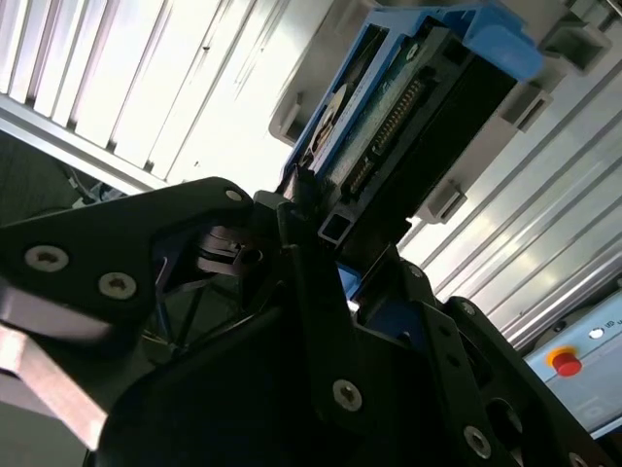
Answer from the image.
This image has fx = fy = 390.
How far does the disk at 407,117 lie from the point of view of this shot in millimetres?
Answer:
108
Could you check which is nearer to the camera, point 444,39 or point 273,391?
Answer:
point 273,391
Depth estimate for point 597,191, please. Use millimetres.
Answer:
405
